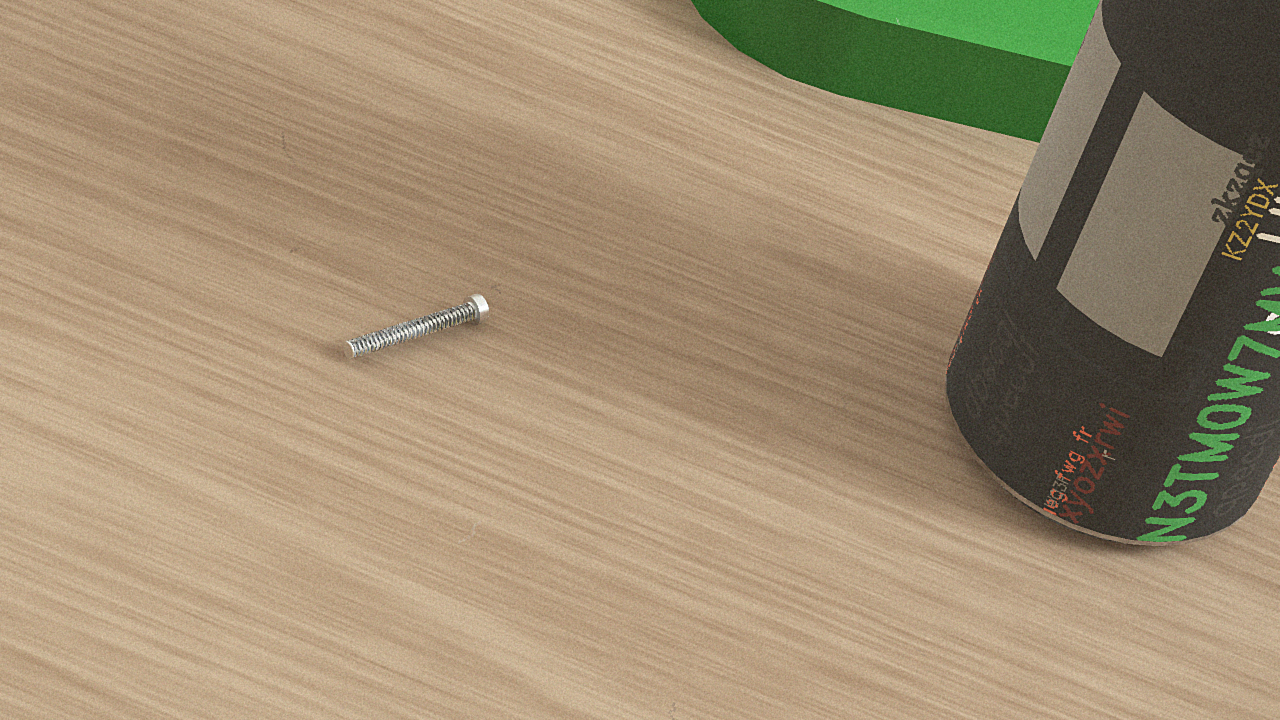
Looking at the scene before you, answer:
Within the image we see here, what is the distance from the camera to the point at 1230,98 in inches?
16.41

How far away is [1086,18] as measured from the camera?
57.3 cm

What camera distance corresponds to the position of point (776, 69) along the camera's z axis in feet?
1.782

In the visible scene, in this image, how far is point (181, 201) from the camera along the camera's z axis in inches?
18.99

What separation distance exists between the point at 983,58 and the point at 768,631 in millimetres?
135

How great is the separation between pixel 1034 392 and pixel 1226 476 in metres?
0.032

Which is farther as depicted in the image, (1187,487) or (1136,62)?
(1187,487)

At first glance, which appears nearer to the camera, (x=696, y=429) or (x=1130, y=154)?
(x=1130, y=154)

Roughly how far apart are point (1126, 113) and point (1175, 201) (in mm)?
14

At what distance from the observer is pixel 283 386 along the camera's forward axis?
1.503ft

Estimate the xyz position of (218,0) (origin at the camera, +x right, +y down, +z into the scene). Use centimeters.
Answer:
(-7.1, -6.1, 52.1)

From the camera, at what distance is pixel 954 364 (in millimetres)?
484

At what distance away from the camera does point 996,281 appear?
46.8cm

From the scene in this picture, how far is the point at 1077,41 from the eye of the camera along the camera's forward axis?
22.33 inches

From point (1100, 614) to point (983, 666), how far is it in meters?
0.024

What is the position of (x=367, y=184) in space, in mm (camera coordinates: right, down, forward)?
(-44, -28, 496)

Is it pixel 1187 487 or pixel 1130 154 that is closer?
pixel 1130 154
